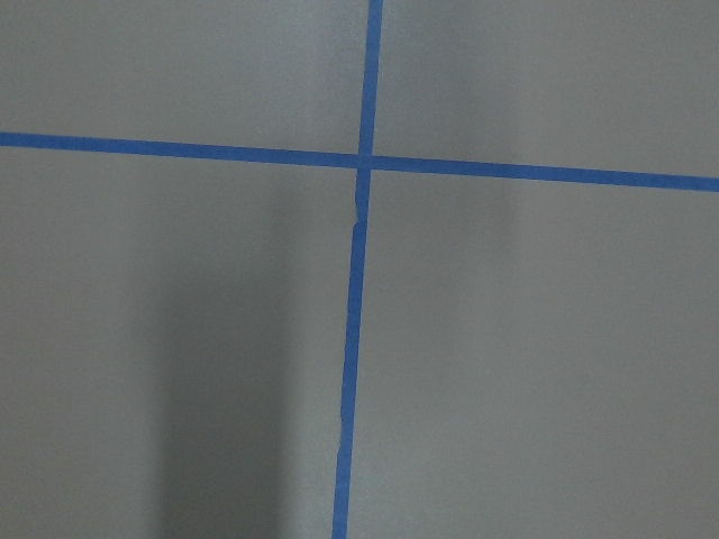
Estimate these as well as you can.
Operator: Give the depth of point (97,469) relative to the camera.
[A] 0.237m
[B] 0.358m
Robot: B
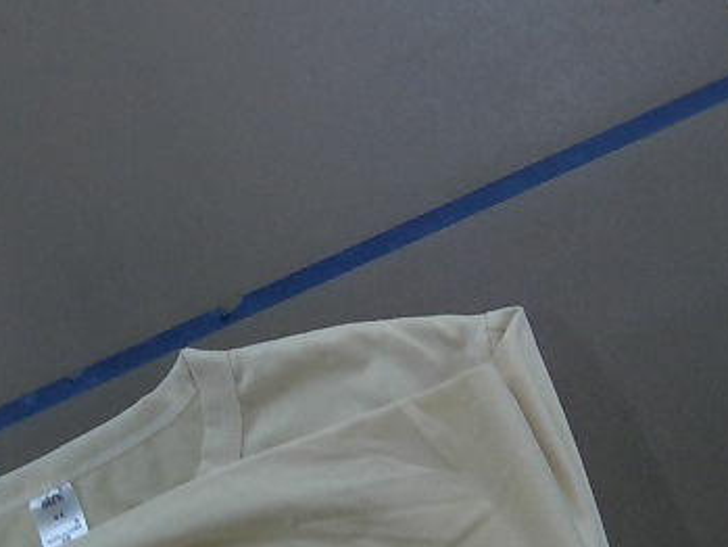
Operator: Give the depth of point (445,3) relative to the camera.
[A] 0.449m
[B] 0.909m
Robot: A
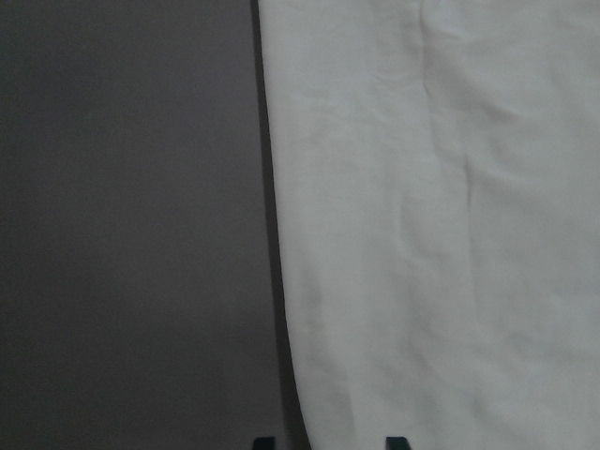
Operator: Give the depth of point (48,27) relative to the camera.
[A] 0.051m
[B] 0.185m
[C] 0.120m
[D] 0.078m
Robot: B
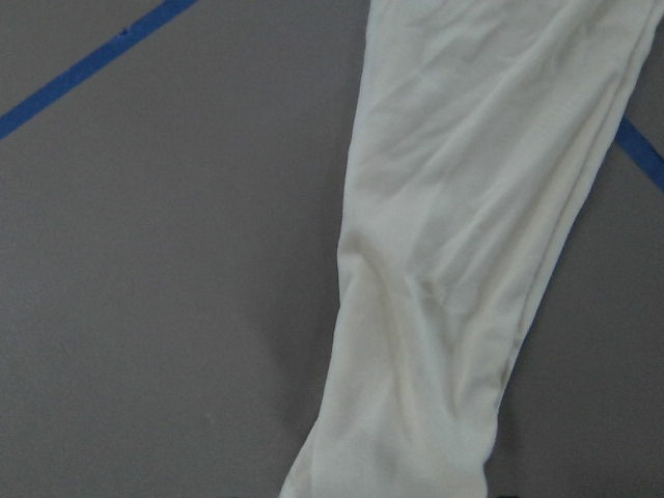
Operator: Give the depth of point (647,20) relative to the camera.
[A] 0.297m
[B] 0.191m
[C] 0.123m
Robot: B
